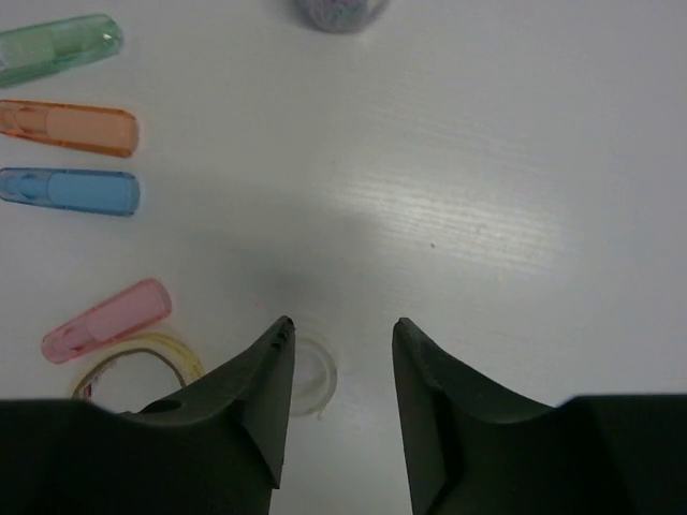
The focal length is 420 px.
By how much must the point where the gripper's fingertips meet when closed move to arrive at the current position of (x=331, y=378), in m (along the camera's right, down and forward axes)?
(-0.009, 0.051, 0.117)

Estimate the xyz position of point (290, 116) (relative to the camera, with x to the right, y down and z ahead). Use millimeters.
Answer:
(-35, -87, 253)

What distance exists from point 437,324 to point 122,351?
0.650 feet

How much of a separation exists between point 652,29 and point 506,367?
0.22m

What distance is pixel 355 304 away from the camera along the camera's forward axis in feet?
0.86

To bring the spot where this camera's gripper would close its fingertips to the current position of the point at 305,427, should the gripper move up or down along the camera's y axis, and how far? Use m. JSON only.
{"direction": "down", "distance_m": 0.084}

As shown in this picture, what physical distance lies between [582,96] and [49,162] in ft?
1.07

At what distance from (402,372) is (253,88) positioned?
0.661 ft

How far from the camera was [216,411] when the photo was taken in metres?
0.07

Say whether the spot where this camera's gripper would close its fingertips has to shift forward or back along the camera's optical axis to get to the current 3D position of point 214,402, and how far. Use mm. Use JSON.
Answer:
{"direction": "back", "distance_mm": 73}

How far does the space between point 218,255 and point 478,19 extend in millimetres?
211

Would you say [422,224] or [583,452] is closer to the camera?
[583,452]

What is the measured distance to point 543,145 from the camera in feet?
0.83

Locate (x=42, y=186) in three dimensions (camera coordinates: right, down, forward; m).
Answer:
(-0.181, -0.044, 0.247)

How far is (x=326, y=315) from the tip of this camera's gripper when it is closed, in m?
0.12

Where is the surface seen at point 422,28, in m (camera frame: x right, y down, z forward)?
(0.044, -0.138, 0.248)

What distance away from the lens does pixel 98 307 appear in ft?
0.84

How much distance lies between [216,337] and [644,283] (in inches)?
10.57

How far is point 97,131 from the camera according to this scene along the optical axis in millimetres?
245

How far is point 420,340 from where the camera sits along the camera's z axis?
115 mm

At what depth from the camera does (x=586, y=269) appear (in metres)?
0.26

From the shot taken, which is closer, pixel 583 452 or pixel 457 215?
pixel 583 452

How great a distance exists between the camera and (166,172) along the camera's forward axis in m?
0.26

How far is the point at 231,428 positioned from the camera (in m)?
0.07
